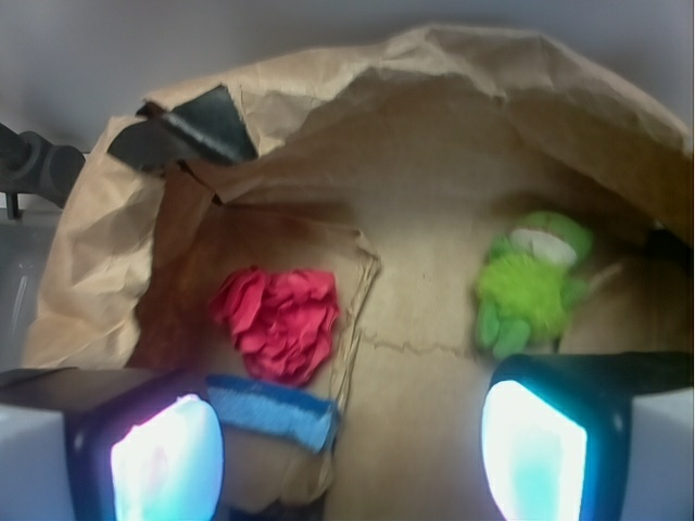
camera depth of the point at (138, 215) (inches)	3.9
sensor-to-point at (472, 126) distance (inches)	5.7
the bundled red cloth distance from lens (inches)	6.6
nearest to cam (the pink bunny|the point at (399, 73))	no pink bunny in view
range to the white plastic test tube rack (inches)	not in the image
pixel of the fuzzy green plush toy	(526, 287)
